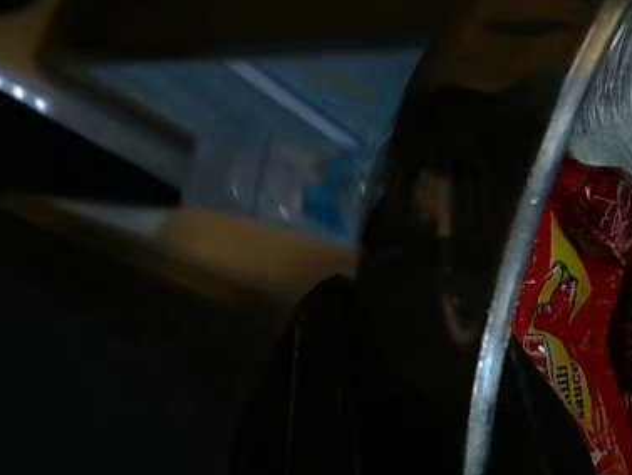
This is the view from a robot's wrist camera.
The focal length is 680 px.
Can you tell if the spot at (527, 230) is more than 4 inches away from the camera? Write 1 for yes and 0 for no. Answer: 0
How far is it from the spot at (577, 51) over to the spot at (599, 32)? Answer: approximately 0.1 inches
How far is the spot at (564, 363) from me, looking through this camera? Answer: approximately 5.9 inches
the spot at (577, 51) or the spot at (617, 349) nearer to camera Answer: the spot at (577, 51)
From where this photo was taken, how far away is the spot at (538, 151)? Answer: approximately 2.5 inches
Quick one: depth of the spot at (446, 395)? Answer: approximately 2.8 inches
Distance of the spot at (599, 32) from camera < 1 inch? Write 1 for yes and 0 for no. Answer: 0
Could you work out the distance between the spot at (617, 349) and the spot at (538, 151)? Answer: approximately 4.5 inches
